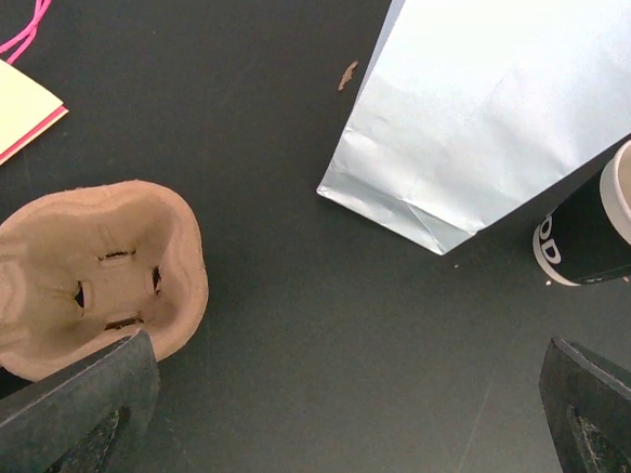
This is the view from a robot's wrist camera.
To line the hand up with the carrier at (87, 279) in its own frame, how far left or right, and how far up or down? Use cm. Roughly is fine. 16 cm to the left, 8 cm down
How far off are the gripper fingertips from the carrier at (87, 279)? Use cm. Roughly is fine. 23 cm
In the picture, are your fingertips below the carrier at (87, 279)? yes
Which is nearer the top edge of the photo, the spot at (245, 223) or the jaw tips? the spot at (245, 223)
